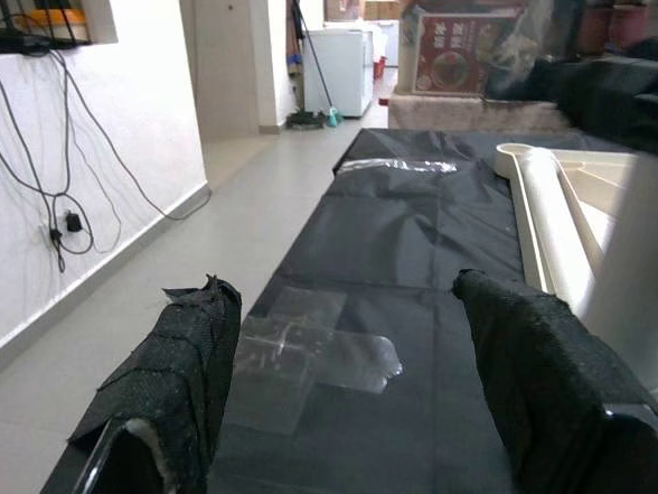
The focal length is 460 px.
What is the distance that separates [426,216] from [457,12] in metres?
0.809

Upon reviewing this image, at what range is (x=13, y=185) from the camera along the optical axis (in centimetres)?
125.5

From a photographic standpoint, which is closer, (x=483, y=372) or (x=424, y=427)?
(x=483, y=372)

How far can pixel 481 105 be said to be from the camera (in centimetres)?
112.1

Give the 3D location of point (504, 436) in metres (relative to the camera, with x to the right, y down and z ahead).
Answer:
(0.031, 0.034, 0.081)

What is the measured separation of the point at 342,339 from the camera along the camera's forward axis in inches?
12.42

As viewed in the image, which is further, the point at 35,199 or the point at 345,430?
the point at 35,199

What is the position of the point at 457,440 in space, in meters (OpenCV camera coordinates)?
(0.068, 0.103, 0.241)

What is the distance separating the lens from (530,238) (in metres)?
0.400

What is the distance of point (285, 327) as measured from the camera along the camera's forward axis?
12.93 inches

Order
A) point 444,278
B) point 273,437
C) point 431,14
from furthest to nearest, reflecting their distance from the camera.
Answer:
point 431,14, point 444,278, point 273,437

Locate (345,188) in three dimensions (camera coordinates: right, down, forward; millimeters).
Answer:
(21, -72, 569)

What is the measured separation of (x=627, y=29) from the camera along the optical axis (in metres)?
1.026

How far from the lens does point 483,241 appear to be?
1.432 ft

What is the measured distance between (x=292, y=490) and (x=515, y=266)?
0.274 meters

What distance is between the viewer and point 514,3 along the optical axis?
104.2 centimetres

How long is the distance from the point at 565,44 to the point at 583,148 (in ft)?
1.734

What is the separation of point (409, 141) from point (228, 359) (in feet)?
2.341

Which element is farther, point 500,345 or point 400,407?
point 400,407

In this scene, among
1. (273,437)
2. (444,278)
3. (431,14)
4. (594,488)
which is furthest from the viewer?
(431,14)

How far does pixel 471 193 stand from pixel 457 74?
0.708 meters

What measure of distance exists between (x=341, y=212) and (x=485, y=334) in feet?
1.372

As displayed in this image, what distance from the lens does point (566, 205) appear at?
0.456 m
